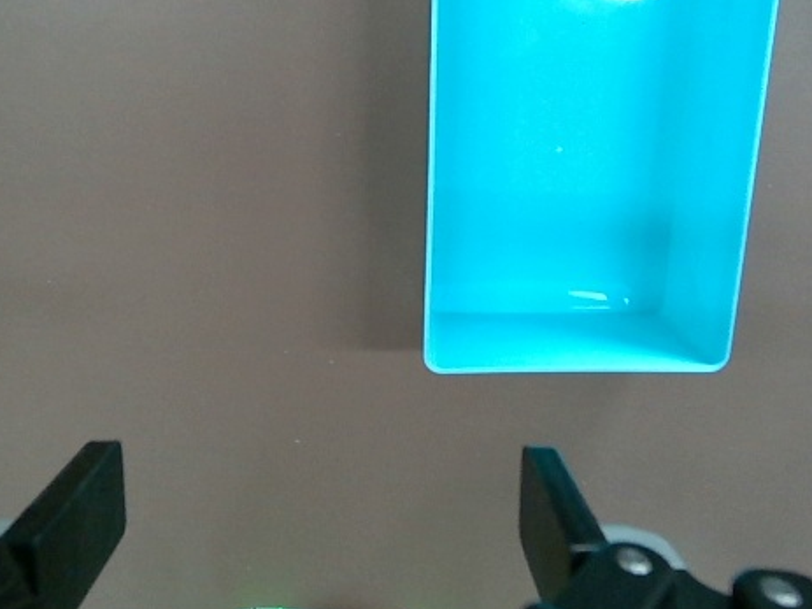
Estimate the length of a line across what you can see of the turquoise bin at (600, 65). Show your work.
True size ≈ 25.1 cm
Edges: (430, 152), (754, 159)
Size in the image = √((754 - 430)² + (159 - 152)²) = 324 px
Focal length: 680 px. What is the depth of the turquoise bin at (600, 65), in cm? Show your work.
Depth = focal length · true size / size in the image = 680 · 25.1 / 324 = 52.7 cm
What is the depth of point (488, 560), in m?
0.689
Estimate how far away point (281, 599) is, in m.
0.698
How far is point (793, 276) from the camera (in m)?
0.621
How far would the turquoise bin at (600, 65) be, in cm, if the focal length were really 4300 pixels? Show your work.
Depth = focal length · true size / size in the image = 4300 · 25.1 / 324 = 333.1 cm
